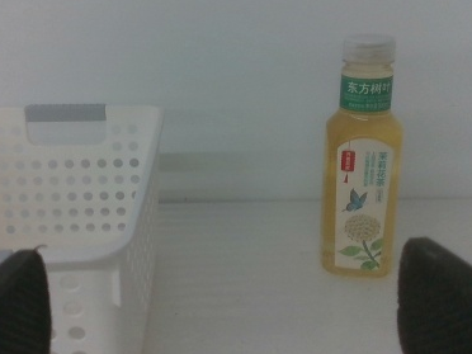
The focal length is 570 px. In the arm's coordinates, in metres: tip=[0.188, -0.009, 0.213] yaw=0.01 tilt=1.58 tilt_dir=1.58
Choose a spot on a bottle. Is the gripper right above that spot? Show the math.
Bottle: pixel (364, 131)
Where the gripper would land: below the picture
Offset right in the picture ≈ 0.126 m
Offset up in the picture ≈ 0.340 m
Picture right, in the arm's axes = (cos(yaw), sin(yaw)) = (cos(0.01), sin(0.01)) = (1.000, 0.010)
Picture up, in the arm's axes = (-sin(yaw), cos(yaw)) = (-0.010, 1.000)
Move = offset right * picture right + offset up * picture up = 0.126 * (1.000, 0.010) + 0.340 * (-0.010, 1.000) = (0.123, 0.341) m
Target = tip + move = (0.188, -0.009) + (0.123, 0.341) = (0.311, 0.332) m
Length of the move = sqrt(0.123^2 + 0.341^2) = 0.363 m
Lined up (within 0.02 m)? 0.363 >= 0.02, so no
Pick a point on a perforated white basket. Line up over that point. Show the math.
Perforated white basket: pixel (32, 177)
Where the gripper would land: below the picture
Offset right in the picture ≈ -0.160 m
Offset up in the picture ≈ 0.381 m
Picture right, in the arm's axes = (cos(yaw), sin(yaw)) = (cos(0.01), sin(0.01)) = (1.000, 0.010)
Picture up, in the arm's axes = (-sin(yaw), cos(yaw)) = (-0.010, 1.000)
Move = offset right * picture right + offset up * picture up = -0.160 * (1.000, 0.010) + 0.381 * (-0.010, 1.000) = (-0.164, 0.379) m
Target = tip + move = (0.188, -0.009) + (-0.164, 0.379) = (0.024, 0.370) m
Length of the move = sqrt((-0.164)^2 + 0.379^2) = 0.413 m
Lined up before the move (within 0.02 m)? 0.413 >= 0.02, so no
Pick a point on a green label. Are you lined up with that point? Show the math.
Green label: pixel (364, 91)
Where the gripper would land: below the picture
Offset right in the picture ≈ 0.125 m
Offset up in the picture ≈ 0.348 m
Picture right, in the arm's axes = (cos(yaw), sin(yaw)) = (cos(0.01), sin(0.01)) = (1.000, 0.010)
Picture up, in the arm's axes = (-sin(yaw), cos(yaw)) = (-0.010, 1.000)
Move = offset right * picture right + offset up * picture up = 0.125 * (1.000, 0.010) + 0.348 * (-0.010, 1.000) = (0.122, 0.349) m
Target = tip + move = (0.188, -0.009) + (0.122, 0.349) = (0.310, 0.340) m
Length of the move = sqrt(0.122^2 + 0.349^2) = 0.370 m
Lined up (within 0.02 m)? 0.370 >= 0.02, so no
